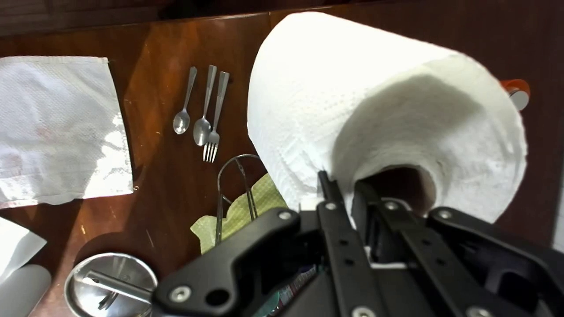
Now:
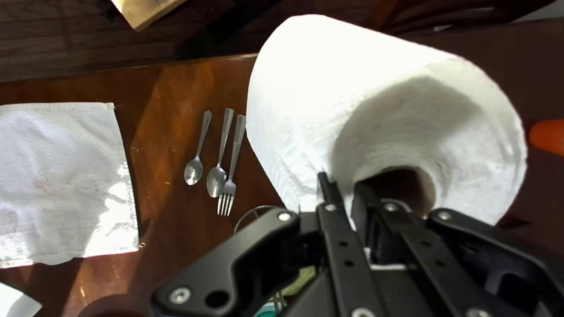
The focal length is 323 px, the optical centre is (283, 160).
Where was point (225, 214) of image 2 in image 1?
[210, 161]
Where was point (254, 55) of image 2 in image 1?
[236, 17]
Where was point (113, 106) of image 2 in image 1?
[107, 61]
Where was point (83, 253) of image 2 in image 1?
[83, 195]
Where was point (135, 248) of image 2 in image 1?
[130, 191]
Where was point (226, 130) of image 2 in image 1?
[210, 85]
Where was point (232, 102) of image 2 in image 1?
[216, 60]
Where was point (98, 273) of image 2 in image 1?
[96, 213]
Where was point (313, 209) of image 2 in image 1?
moved
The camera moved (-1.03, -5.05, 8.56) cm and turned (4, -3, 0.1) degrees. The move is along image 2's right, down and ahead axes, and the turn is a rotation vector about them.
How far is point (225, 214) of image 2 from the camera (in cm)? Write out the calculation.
In image 1: (210, 161)
Lens distortion: small
With the camera's turn undone = (210, 161) rotated by (-4, 3, -0.1) degrees = (227, 184)
Parallax in y = 184 - 214 = -30 px
Pixels from centre = 184 - 160 = 24 px
Depth = (focal length · move down - pixels from centre · move ahead) / parallax = (323 · (-5.05) - 24 · 8.56) / (-30) = (-1631.15 - 205.44) / (-30) = -1836.59 / (-30) = 61.2 cm
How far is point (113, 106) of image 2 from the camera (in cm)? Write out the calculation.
In image 1: (107, 61)
Lens distortion: small
With the camera's turn undone = (107, 61) rotated by (-4, 3, -0.1) degrees = (131, 88)
Parallax in x = 131 - 113 = 18 px
Pixels from centre = 131 - 283 = -152 px
Depth = (focal length · move right - pixels from centre · move ahead) / parallax = (323 · (-1.03) - (-152) · 8.56) / 18 = (-332.69 - (-1301.12)) / 18 = 968.43 / 18 = 53.8 cm
